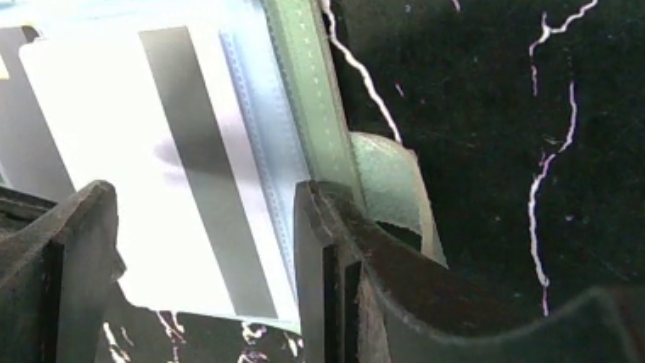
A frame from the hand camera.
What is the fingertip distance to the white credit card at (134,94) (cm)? About 3.2 centimeters.
